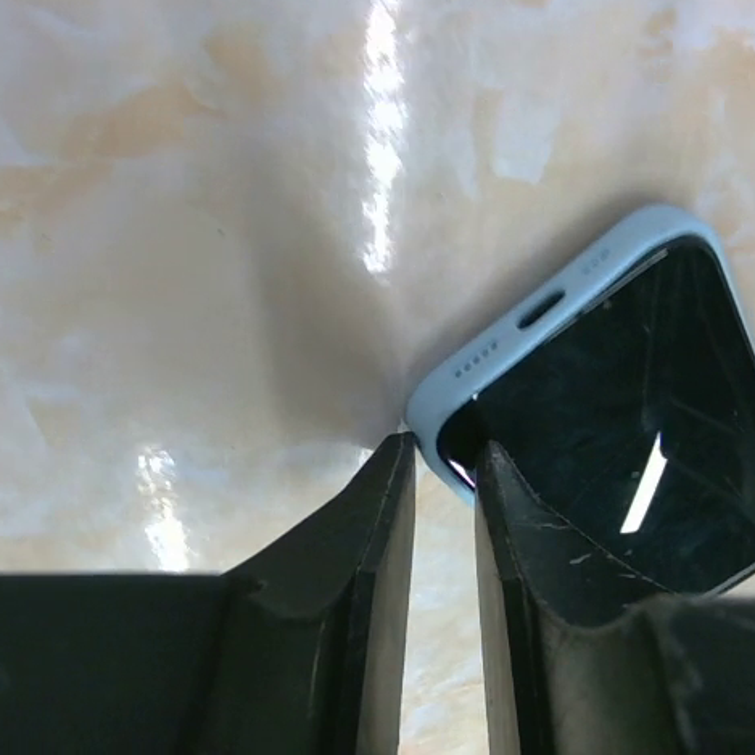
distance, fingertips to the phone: 0.041 m
